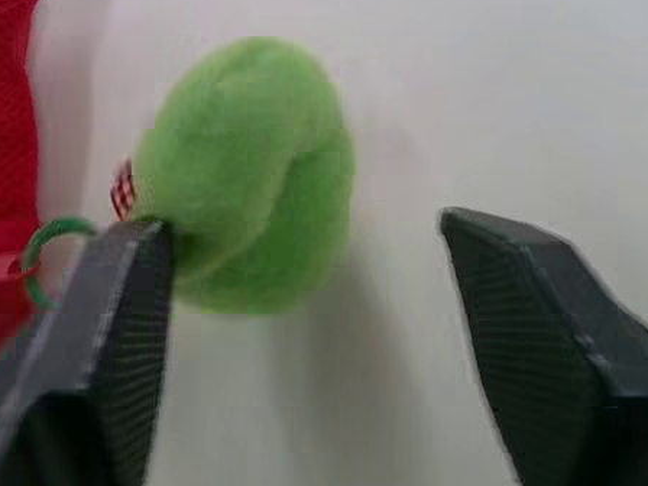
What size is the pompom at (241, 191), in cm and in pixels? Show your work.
Real size ~ 5.7 cm
Opposite edges: (236, 312), (249, 38)
Apparent size = sqrt((249 - 236)**2 + (312 - 38)**2) = 274 px
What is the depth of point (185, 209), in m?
0.099
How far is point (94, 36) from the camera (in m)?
0.214
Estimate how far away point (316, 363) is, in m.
0.117
